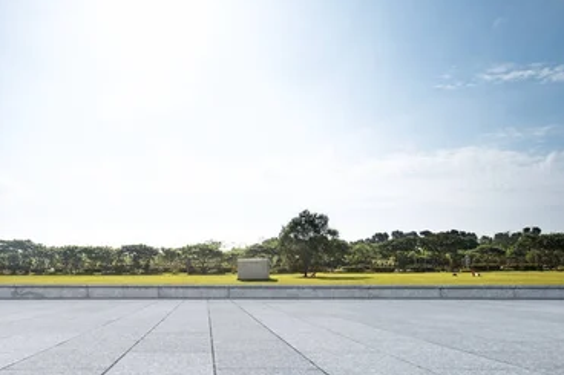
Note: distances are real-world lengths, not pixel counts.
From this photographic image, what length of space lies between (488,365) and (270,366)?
10.3 ft

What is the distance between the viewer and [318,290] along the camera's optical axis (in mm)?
24707

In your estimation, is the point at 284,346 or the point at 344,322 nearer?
the point at 284,346

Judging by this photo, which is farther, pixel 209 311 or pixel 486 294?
pixel 486 294

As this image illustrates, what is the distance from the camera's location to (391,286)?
25.0 meters

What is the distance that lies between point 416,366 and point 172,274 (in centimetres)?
6997

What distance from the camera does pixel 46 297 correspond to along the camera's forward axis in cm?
2162

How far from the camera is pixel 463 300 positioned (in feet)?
80.5

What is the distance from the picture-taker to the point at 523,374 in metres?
6.53

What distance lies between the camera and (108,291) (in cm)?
2260

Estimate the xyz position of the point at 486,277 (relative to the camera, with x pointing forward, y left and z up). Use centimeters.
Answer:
(5794, -2323, -1075)

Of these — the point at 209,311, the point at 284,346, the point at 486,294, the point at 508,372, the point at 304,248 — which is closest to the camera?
the point at 508,372

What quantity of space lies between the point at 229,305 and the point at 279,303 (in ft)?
8.91

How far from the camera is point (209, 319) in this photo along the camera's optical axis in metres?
13.4

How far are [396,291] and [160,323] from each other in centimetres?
1612

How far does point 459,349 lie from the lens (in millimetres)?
8595

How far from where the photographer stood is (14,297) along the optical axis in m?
21.0

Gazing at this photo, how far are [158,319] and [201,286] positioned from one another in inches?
415

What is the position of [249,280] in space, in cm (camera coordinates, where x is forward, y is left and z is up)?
(4082, 309, -842)

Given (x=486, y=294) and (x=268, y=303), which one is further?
(x=486, y=294)

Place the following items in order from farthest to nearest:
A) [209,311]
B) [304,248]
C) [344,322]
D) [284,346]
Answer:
[304,248], [209,311], [344,322], [284,346]

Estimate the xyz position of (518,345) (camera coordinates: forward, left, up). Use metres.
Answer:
(9.28, -4.28, -2.96)

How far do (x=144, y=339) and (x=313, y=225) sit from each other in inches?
2546
